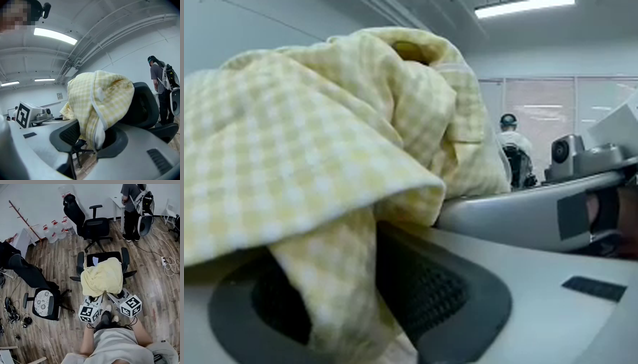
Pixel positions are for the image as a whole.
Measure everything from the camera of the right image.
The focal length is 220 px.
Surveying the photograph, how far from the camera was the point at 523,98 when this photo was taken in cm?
306.6

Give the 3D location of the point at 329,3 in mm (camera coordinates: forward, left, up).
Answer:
(1780, 843, 1980)

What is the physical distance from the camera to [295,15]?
1520mm

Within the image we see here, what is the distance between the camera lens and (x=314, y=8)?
5.436 ft

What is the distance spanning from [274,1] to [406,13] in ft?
5.08

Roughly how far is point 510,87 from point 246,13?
11.715 ft

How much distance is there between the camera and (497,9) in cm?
201.2

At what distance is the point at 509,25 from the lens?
293.8 cm

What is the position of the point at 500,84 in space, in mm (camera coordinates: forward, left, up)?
(3203, -1460, 1421)

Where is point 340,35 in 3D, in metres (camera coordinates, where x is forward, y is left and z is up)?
(2.043, 0.762, 1.680)

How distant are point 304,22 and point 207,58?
42.13 inches

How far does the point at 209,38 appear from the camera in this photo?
0.98m

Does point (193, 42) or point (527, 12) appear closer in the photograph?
point (193, 42)

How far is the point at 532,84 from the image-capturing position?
2.97 m

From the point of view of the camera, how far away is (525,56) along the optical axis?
2940 millimetres

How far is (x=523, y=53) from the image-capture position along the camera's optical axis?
2.94m

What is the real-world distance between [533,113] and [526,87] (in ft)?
1.31

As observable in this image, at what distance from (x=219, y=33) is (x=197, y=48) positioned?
0.23 metres

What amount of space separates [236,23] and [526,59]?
3.79m
